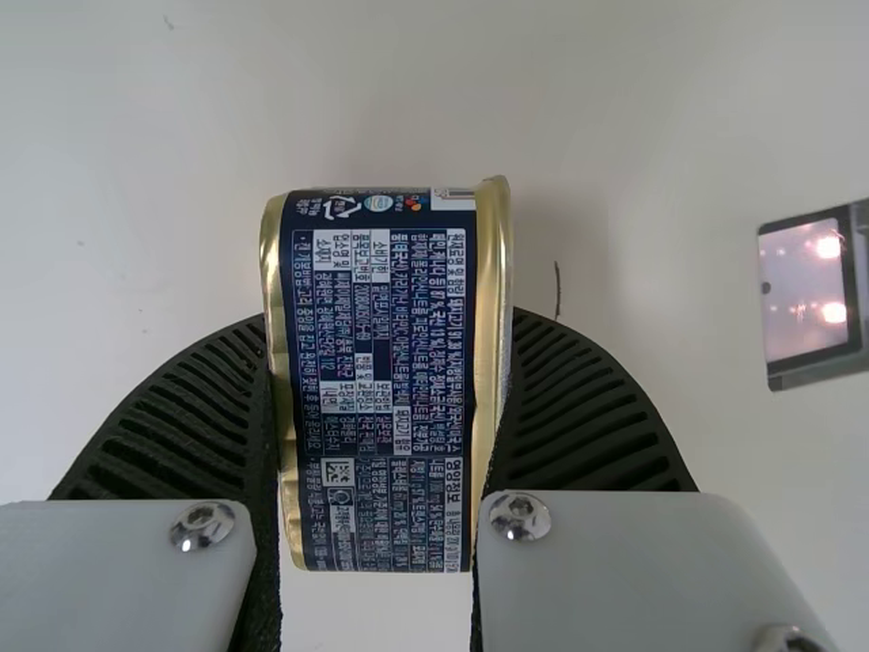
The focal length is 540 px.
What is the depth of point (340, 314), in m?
0.10
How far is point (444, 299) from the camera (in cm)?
9.8
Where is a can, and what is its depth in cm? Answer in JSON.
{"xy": [387, 279], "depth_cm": 9.7}
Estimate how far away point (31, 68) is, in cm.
15.1
